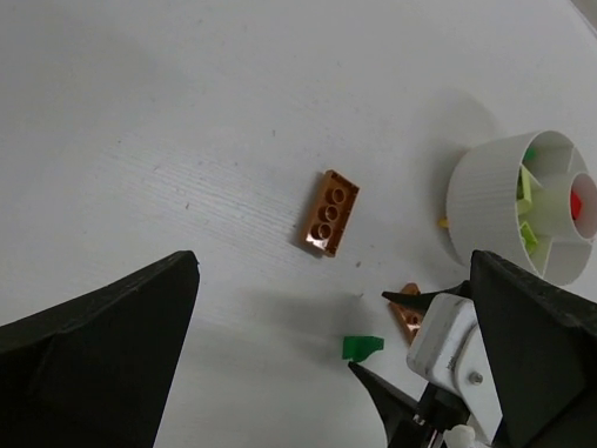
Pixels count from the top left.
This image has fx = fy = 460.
1. is the tub at column 487, row 200 on the gripper's right side
yes
2. Project the fingertip-to-tub at column 487, row 200 vector onto the approach axis: how long is it?
0.180 metres
